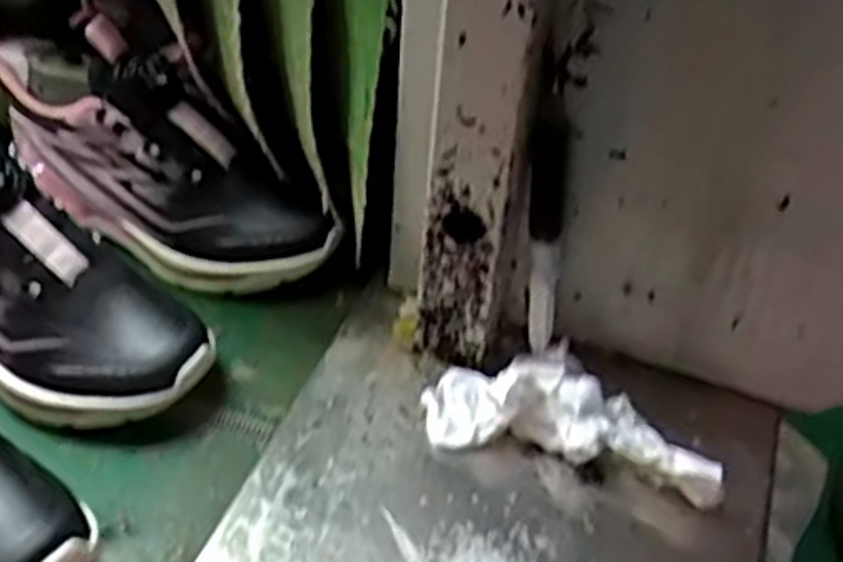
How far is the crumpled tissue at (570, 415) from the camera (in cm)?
47.0
